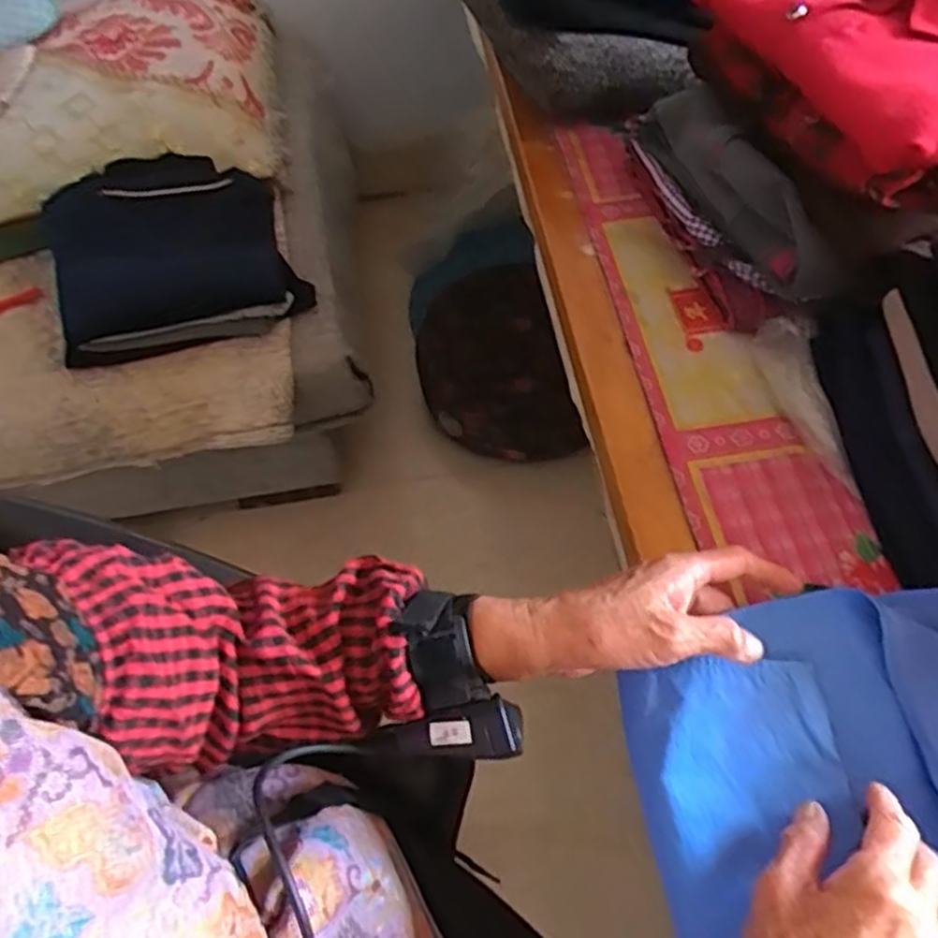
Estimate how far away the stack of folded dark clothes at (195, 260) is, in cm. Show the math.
Edge pixels: (62, 338), (312, 284)
Real size: about 31.8 cm
Size in pixels = sqrt((312 - 62)^2 + (338 - 284)^2) = 256 px
Focal length: about 730 px
Depth = focal length * real size / size in pixels = 730 * 31.8 / 256 = 90.7 cm
